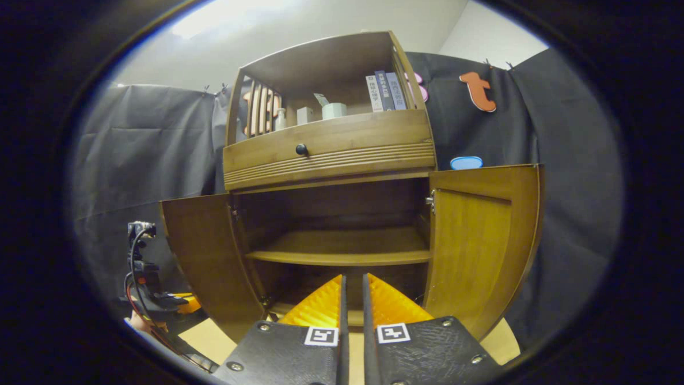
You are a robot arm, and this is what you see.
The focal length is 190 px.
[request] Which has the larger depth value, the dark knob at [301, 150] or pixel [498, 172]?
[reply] dark knob at [301, 150]
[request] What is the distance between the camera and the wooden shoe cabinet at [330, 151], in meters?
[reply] 0.387
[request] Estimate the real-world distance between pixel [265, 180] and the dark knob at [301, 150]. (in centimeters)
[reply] 13.1
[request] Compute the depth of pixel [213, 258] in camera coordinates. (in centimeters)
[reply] 37.8
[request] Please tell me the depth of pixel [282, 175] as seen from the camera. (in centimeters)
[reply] 41.6
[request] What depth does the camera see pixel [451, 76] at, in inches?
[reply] 25.1
